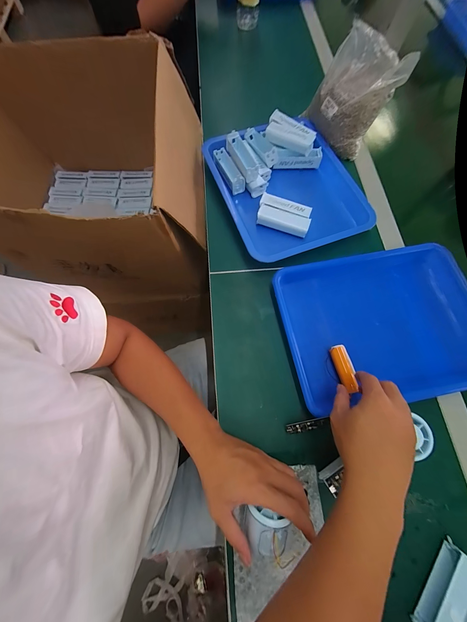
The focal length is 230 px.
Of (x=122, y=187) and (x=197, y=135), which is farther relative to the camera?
(x=122, y=187)

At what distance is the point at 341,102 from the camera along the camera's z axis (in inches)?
18.06

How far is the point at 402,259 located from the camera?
1.401ft

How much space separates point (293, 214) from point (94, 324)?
1.288 ft

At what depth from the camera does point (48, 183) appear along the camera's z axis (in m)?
0.724

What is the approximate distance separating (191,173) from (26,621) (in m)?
0.598

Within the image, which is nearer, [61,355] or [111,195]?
[61,355]

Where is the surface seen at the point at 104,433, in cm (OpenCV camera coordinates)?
(-15.7, 15.0, 27.6)

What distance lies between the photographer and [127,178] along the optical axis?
712 mm

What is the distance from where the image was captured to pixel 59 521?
0.658ft

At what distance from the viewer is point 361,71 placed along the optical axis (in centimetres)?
44.2

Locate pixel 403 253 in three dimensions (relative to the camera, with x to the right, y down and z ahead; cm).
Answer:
(31.3, -10.6, 42.0)

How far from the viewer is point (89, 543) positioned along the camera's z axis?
23.1cm

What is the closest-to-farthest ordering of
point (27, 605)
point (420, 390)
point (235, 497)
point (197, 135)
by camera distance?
point (27, 605)
point (235, 497)
point (420, 390)
point (197, 135)

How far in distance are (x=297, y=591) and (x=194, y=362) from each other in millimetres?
374

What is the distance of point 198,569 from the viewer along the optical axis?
0.809 meters

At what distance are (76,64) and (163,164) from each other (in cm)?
37.7

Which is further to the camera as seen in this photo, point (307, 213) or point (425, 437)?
point (307, 213)

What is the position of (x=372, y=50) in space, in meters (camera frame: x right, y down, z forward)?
(0.258, -0.481, 0.426)

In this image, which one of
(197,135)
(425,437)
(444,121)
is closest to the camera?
(425,437)

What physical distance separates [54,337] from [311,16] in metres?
1.468

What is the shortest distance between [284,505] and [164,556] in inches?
37.12

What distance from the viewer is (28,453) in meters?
0.179
